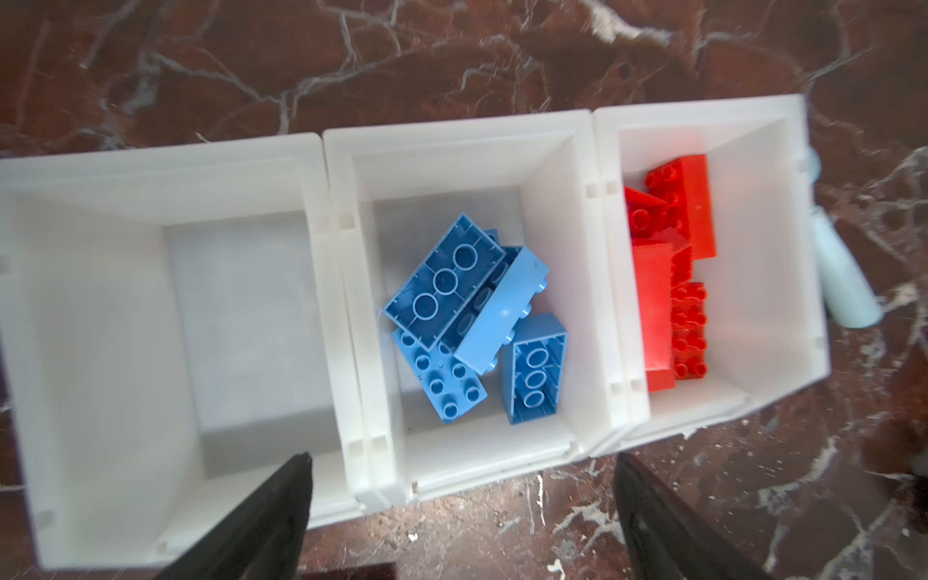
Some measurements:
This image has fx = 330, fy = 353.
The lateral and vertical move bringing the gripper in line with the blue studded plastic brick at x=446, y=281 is 7mm left and 12mm up.
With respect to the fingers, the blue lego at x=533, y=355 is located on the right.
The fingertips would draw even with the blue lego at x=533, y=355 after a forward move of 92mm.
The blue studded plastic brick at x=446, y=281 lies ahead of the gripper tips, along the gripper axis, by 98mm.
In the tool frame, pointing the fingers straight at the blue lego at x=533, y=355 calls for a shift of 44mm right and 30mm down.
